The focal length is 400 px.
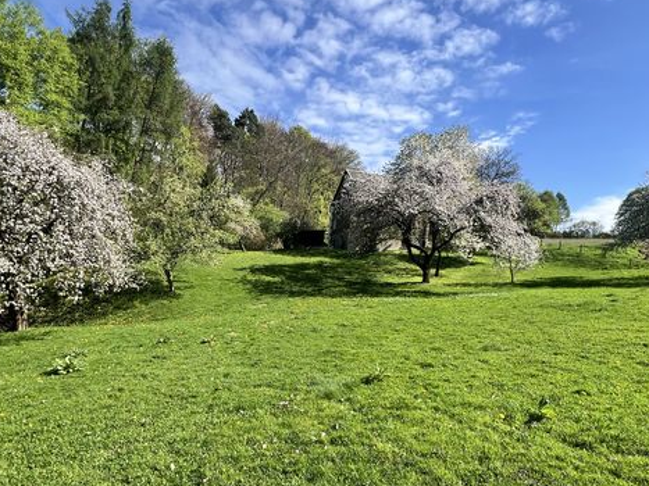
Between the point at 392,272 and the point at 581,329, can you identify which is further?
the point at 392,272

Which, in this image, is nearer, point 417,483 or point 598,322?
point 417,483

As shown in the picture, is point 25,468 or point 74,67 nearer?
point 25,468

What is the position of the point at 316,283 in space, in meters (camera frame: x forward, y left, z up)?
(26.02, 0.61, -2.74)

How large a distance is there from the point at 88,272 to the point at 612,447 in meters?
17.1

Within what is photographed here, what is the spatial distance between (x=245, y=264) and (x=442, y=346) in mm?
21722

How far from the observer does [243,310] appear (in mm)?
18495

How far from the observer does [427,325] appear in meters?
12.8

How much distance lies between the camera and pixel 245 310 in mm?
18423

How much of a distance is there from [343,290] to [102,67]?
2638 cm

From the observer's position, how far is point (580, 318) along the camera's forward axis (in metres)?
12.7

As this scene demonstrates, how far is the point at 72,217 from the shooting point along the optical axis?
14101 mm

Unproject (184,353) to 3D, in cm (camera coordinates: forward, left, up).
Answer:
(1068, 389, -307)

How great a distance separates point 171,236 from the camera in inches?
825

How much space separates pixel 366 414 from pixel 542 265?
40.0m

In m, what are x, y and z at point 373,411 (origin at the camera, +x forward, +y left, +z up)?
(6.40, -0.78, -2.76)

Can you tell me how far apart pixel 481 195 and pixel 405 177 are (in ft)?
15.6

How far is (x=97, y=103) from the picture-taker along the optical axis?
105 ft

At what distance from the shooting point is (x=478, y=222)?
83.1 ft

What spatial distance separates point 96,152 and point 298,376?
96.6 feet

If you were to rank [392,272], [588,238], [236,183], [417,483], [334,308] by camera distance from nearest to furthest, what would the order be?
1. [417,483]
2. [334,308]
3. [392,272]
4. [236,183]
5. [588,238]

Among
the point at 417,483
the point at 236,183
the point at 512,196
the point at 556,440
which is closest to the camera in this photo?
the point at 417,483

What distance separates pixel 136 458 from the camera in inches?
199
